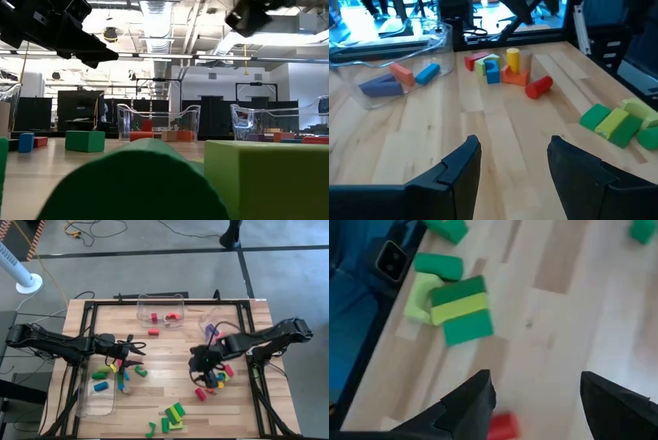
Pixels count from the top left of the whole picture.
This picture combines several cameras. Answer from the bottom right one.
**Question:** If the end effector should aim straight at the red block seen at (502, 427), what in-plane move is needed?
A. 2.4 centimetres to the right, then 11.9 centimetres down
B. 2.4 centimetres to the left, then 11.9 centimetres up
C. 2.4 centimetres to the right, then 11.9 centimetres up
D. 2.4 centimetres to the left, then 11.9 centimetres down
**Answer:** D.

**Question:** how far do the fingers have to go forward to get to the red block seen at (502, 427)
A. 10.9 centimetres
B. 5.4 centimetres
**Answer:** A.

